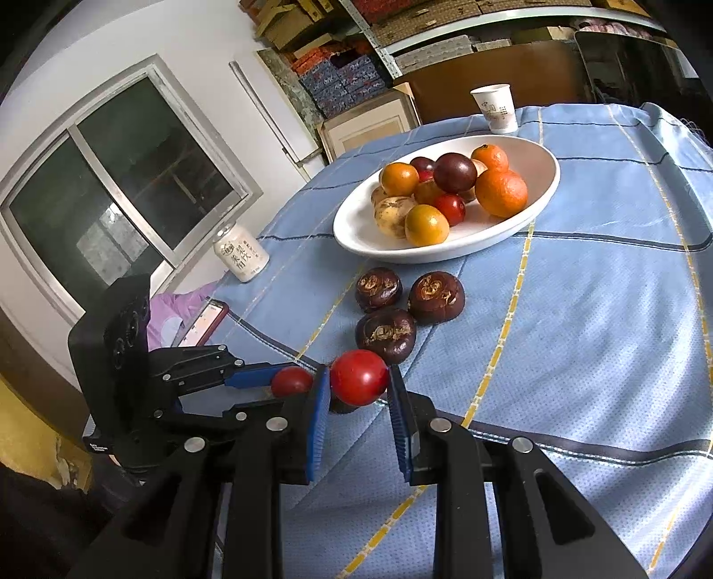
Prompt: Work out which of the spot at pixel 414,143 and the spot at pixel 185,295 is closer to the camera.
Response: the spot at pixel 414,143

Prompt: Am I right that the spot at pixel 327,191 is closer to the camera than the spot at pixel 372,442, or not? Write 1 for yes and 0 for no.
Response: 0

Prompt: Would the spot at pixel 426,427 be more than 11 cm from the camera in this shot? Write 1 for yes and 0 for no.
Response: 0

